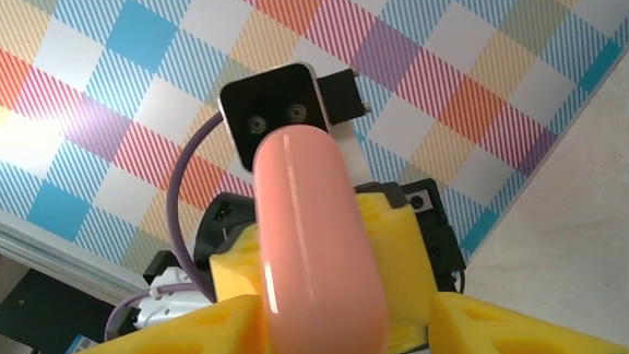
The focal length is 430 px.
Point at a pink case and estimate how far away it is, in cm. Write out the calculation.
Position in the image: (323, 287)
Opposite edges: (264, 276), (374, 262)
Size in the image = √((374 - 264)² + (276 - 262)²) = 111 px
Physical size ≈ 1.9 cm
Depth = focal length × physical size / size in the image = 430 × 1.9 / 111 = 7.4 cm
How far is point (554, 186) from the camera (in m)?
0.623
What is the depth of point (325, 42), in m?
0.685
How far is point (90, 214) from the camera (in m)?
0.745
